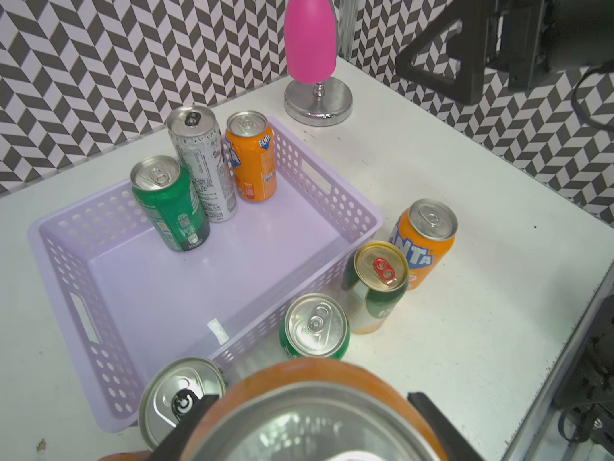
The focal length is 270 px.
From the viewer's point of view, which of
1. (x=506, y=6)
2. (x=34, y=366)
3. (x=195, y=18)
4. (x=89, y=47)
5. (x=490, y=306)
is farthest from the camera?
(x=195, y=18)

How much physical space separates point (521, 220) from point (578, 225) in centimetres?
10.0

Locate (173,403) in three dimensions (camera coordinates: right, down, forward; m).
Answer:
(-0.088, 0.107, 0.170)

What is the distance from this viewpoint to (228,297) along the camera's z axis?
0.359 metres

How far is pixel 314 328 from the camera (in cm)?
23.2

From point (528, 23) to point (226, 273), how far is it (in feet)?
1.206

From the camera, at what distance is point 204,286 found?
36.5cm

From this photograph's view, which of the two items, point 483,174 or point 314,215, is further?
point 483,174

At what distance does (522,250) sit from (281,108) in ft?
1.698

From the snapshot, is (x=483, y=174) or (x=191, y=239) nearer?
(x=191, y=239)

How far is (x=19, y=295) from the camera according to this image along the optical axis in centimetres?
34.5

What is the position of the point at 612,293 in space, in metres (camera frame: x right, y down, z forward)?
(0.447, 0.086, 0.399)

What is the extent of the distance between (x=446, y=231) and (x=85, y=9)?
1.881 ft

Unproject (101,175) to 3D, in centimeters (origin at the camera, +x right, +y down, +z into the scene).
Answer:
(-35.4, -8.7, 46.5)

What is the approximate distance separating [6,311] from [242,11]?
609 millimetres

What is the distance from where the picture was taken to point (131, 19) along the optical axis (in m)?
0.451

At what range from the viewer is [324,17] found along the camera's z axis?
40.7 cm

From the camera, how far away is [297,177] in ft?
1.478

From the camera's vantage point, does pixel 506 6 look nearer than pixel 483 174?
Yes

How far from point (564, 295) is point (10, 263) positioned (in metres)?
0.790

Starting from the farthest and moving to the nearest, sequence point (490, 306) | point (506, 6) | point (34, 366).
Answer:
point (490, 306) → point (34, 366) → point (506, 6)

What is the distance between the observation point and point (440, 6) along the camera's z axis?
0.586 meters

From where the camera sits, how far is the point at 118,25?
0.443m
